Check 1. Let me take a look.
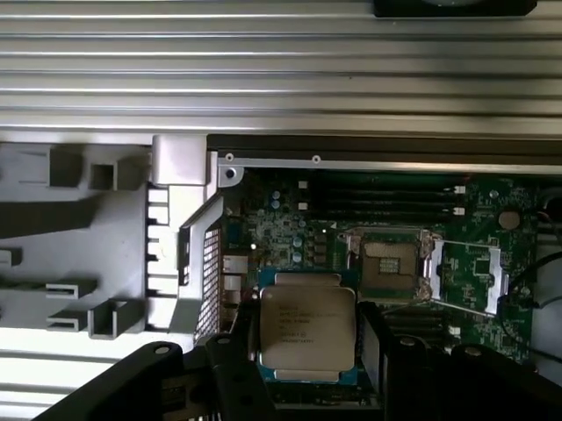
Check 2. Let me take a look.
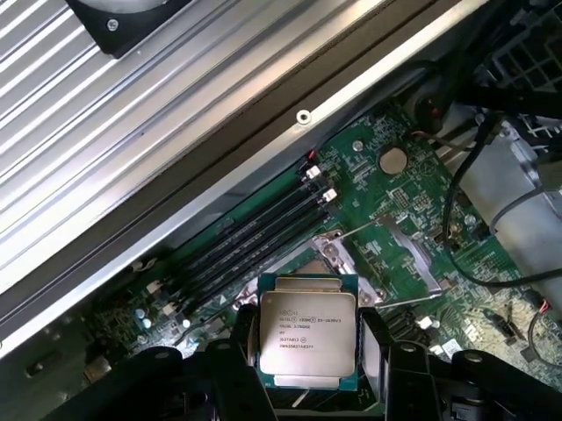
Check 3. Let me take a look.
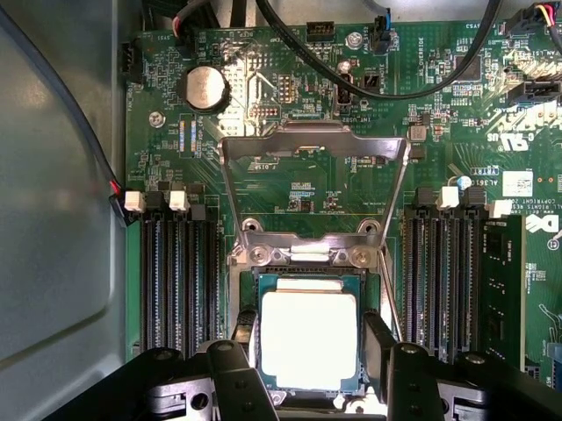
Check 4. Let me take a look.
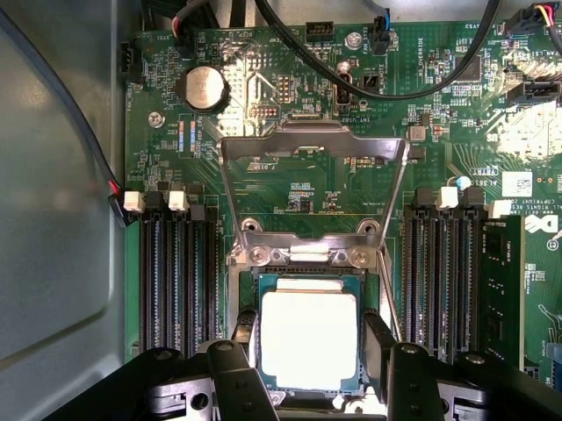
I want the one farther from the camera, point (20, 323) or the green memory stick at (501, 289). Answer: The green memory stick at (501, 289)
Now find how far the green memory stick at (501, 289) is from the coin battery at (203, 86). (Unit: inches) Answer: About 6.2 inches
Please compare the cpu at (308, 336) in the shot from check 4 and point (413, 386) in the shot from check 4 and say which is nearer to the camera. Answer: Point (413, 386) in the shot from check 4
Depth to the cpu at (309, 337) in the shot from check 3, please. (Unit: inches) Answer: About 6.0 inches
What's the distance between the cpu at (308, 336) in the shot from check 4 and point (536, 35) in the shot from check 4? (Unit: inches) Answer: About 6.8 inches
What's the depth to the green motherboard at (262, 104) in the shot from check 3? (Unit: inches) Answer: About 6.5 inches
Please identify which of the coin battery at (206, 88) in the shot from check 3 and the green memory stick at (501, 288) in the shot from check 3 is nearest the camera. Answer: The green memory stick
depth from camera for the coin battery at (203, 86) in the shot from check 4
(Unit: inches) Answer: About 6.4 inches
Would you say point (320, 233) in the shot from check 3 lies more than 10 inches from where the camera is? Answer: Nope
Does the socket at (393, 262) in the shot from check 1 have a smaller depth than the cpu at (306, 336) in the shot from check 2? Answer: Nope
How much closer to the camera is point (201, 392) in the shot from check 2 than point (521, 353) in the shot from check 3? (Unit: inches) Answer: 1.1 inches
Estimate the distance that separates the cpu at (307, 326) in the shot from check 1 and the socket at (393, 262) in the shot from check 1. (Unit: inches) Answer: About 8.8 inches
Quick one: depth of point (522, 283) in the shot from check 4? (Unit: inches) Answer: About 5.0 inches
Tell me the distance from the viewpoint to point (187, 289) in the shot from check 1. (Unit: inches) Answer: About 8.7 inches
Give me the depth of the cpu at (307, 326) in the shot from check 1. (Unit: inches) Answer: About 5.7 inches
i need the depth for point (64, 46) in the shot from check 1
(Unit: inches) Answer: About 14.5 inches
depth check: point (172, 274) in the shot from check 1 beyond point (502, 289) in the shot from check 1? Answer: Yep
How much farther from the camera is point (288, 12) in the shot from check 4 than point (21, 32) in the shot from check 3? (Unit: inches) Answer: 2.7 inches
